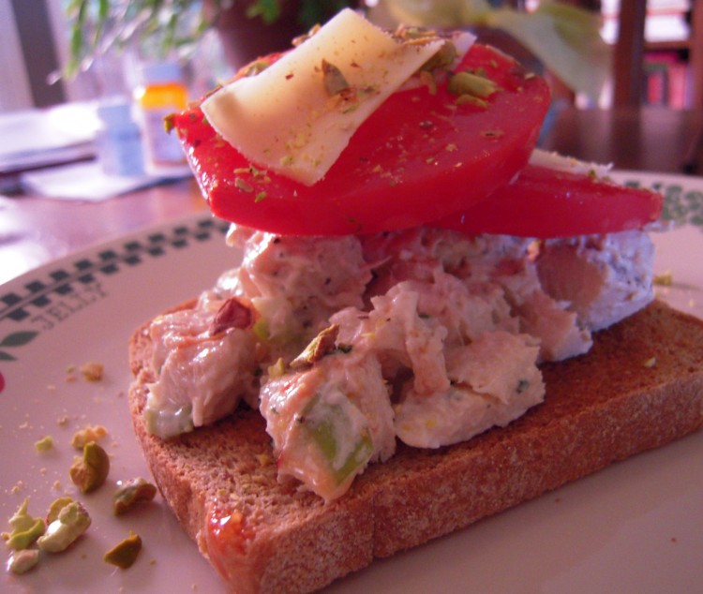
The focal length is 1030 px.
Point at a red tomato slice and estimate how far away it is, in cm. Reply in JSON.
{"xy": [384, 159], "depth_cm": 16.7}
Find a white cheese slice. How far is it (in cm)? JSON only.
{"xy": [303, 99], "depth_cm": 16.8}
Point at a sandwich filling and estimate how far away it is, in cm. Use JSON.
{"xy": [389, 251], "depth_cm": 17.6}
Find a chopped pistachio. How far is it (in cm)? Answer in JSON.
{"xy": [65, 528], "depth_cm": 15.9}
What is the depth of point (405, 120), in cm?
17.2
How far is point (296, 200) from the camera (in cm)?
16.4
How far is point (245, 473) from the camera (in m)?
0.16
